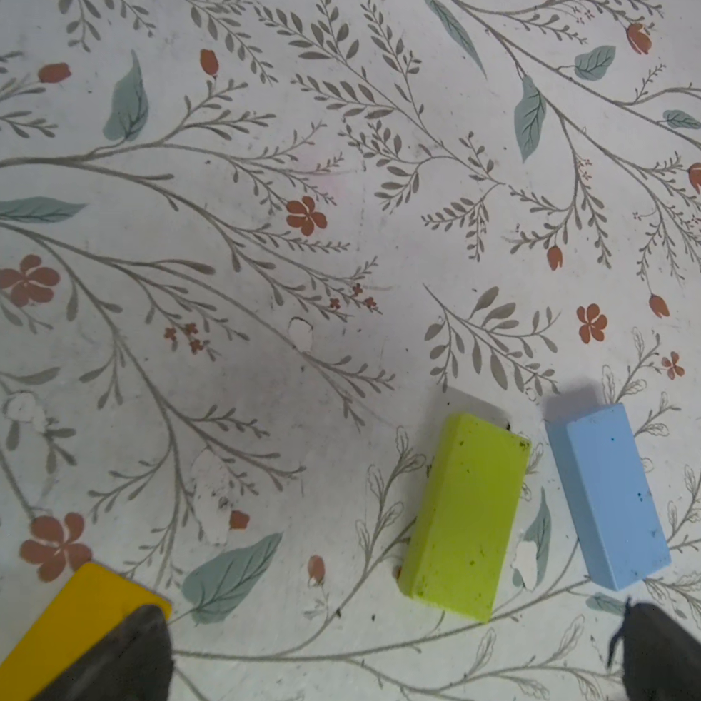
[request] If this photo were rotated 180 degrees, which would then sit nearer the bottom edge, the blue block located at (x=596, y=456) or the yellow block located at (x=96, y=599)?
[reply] the blue block
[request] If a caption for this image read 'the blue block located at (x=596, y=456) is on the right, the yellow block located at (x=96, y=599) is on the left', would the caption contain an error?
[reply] no
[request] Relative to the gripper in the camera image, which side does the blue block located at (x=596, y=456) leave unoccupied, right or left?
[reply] left
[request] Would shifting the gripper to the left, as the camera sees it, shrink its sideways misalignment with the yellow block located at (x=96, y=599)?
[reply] yes
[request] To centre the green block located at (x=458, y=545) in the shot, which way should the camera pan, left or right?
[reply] right
